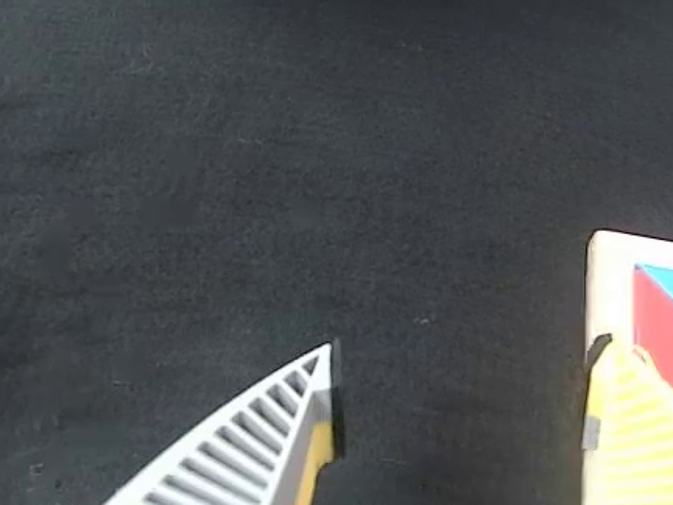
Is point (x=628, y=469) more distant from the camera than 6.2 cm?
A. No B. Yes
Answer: B
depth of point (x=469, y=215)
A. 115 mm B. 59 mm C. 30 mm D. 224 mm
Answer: D
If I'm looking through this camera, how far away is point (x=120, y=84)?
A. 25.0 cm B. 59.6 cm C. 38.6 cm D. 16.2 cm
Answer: A
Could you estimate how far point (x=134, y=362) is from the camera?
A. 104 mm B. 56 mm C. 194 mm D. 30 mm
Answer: C
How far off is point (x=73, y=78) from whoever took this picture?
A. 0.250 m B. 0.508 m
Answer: A
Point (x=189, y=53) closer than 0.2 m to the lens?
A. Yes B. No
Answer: B
